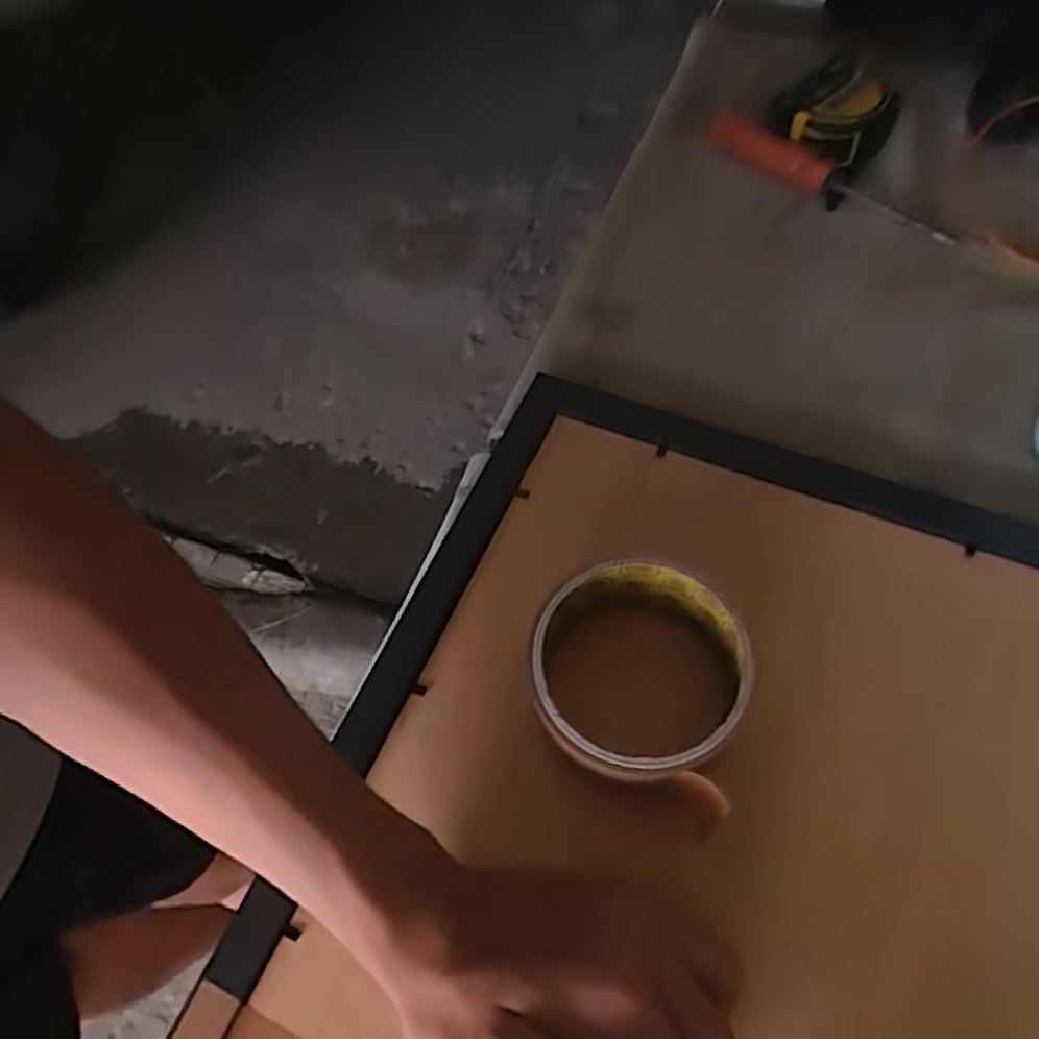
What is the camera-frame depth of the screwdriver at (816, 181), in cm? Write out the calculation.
Edge pixels: (708, 123), (955, 242)
Real size parallel to the image plane ≈ 17.1 cm
Size in pixels = √((955 - 708)² + (242 - 123)²) = 274 px
Focal length ≈ 750 px
Depth = focal length × real size / size in pixels = 750 × 17.1 / 274 = 46.8 cm
